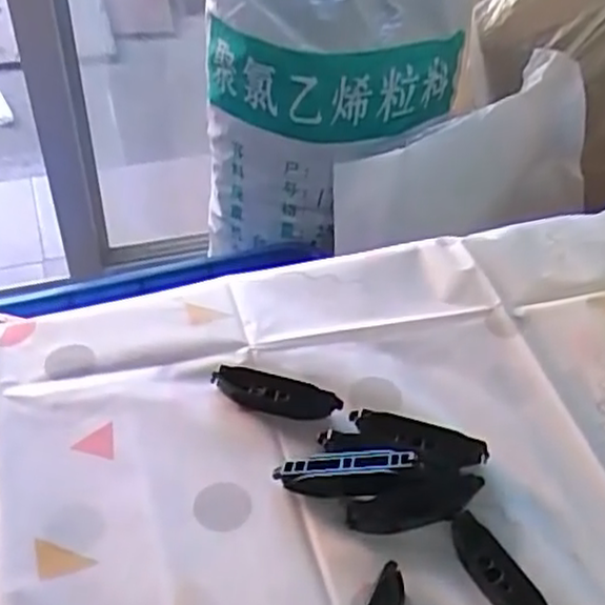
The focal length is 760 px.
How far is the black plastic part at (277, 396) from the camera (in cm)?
47.8
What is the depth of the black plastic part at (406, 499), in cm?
42.0
